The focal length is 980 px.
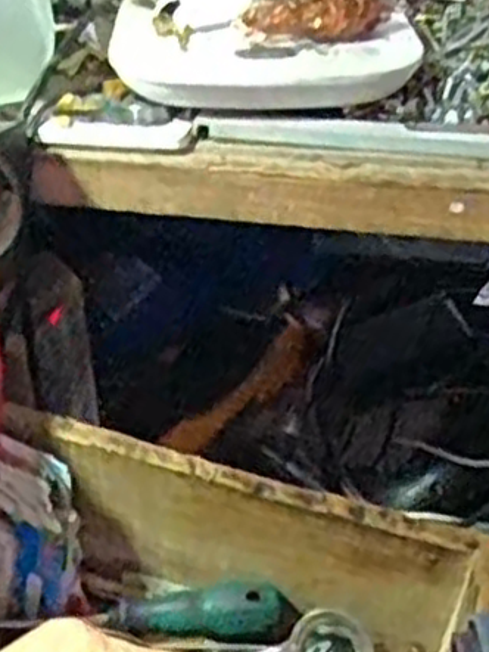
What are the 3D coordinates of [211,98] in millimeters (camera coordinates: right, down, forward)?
(-17, -118, 501)

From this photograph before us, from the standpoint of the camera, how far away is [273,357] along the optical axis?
0.89 meters

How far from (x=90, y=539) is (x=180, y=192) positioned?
0.18m

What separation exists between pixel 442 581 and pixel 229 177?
211 mm

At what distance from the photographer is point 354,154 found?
0.49 metres

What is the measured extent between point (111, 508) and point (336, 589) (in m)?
0.11

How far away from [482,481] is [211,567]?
349 mm

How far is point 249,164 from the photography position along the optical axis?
0.49m

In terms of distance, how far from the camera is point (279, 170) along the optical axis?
491 mm

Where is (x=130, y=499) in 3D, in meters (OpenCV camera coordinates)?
(-0.056, 0.083, 0.484)

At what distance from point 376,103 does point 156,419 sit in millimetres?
474

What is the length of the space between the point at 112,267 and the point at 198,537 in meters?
0.42

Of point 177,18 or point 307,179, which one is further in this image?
point 177,18

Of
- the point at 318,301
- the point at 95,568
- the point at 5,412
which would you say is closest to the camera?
the point at 5,412

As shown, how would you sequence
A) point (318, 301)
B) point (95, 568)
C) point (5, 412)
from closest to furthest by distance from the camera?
point (5, 412) → point (95, 568) → point (318, 301)

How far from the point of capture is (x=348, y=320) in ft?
2.76

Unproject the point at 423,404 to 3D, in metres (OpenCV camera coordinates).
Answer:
(0.139, 0.060, 0.805)

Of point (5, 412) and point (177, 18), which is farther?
point (177, 18)

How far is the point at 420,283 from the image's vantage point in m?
0.83

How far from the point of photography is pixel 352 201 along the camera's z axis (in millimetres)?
488

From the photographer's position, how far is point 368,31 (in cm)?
52.0

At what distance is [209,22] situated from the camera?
53.6 cm

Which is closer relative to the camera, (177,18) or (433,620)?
(433,620)
